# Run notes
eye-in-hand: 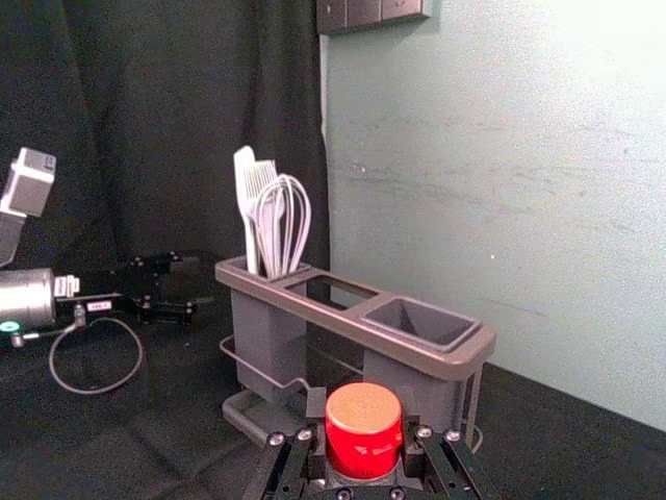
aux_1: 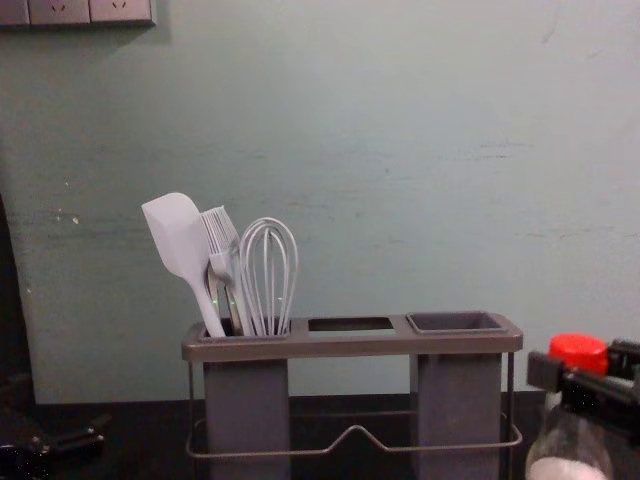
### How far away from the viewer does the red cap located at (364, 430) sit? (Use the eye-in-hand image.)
0.124 m

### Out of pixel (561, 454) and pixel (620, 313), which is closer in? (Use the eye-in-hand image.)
pixel (561, 454)

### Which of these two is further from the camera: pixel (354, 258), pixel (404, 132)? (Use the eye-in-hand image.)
pixel (354, 258)

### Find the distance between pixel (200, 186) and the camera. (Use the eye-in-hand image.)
0.895 m

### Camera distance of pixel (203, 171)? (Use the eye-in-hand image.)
0.889 m

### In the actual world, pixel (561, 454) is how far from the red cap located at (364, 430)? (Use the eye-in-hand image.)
0.339 m

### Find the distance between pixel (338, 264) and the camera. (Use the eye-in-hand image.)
1.052 m

